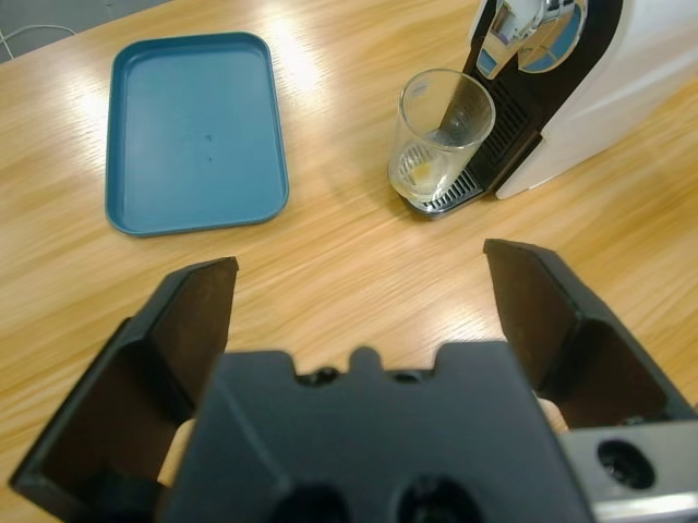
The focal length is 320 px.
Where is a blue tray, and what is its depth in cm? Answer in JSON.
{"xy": [197, 131], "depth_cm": 33.5}
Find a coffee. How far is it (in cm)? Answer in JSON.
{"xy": [420, 173], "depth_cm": 26.5}
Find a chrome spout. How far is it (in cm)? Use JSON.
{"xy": [524, 26], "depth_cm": 17.9}
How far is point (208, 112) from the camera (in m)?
0.34
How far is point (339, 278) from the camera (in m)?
0.31
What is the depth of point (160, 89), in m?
0.35
